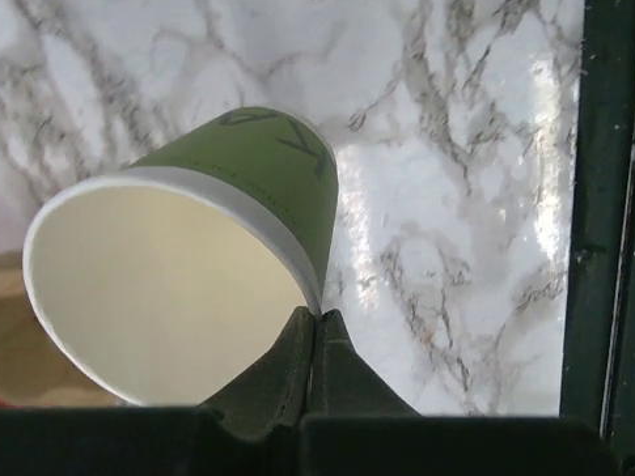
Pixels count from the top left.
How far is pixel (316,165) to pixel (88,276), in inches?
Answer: 3.4in.
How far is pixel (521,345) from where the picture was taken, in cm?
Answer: 34.6cm.
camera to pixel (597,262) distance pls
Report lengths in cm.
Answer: 31.5cm.
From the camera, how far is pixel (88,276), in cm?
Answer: 16.3cm.
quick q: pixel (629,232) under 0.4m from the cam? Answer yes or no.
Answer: Yes.
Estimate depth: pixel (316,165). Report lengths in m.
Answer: 0.190m.
